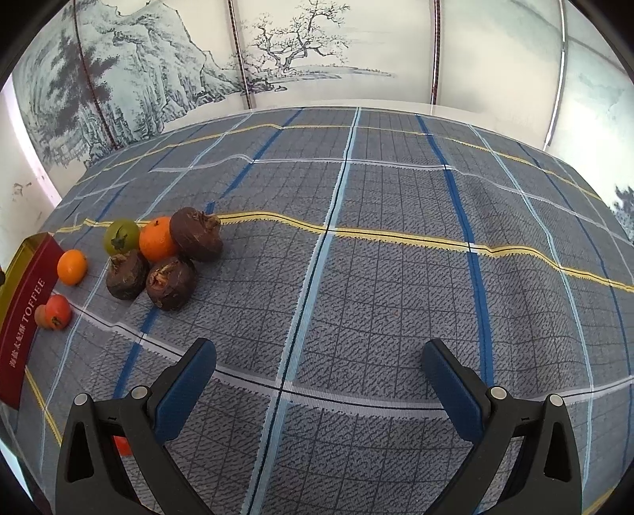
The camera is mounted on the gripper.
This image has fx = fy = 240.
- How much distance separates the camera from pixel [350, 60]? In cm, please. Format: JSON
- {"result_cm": 43.1}
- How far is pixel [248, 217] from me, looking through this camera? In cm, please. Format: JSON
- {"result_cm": 18.4}
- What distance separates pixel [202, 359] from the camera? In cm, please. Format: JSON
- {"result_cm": 9.0}
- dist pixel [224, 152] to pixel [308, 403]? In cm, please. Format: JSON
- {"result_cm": 30.5}
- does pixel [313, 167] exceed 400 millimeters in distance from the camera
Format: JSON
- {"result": false}
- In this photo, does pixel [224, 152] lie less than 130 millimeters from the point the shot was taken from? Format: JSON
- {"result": false}
